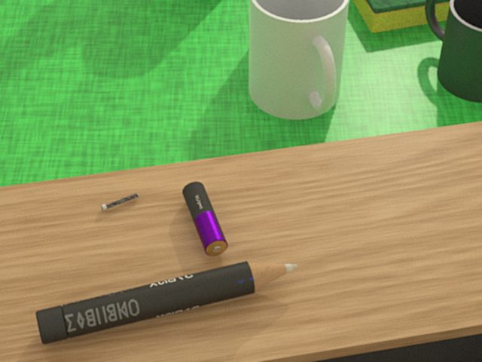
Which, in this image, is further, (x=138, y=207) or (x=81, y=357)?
(x=138, y=207)

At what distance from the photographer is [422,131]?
2.135 feet

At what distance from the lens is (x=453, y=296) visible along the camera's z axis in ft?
1.83

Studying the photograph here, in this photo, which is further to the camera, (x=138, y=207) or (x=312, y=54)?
(x=312, y=54)

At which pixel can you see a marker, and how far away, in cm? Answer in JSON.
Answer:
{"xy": [155, 299], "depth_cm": 53.3}

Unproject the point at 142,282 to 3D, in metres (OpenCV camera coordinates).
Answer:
(-0.057, 0.059, 0.563)

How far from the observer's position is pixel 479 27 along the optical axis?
94.3cm

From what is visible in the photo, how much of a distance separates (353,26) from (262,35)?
18.0 centimetres

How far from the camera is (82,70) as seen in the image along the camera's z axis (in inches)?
37.28

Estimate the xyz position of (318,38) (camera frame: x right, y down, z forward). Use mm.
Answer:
(66, -121, 826)

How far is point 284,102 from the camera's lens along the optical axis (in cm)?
88.5

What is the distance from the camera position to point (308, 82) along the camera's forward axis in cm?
86.7

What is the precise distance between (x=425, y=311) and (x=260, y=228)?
0.11 m

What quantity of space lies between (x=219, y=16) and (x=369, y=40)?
15.7 cm

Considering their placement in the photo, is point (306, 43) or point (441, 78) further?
point (441, 78)

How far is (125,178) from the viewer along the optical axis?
0.62 m

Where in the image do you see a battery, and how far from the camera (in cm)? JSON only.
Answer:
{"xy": [204, 219], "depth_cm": 57.8}

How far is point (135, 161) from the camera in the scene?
2.826 ft

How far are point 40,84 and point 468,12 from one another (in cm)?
41.6
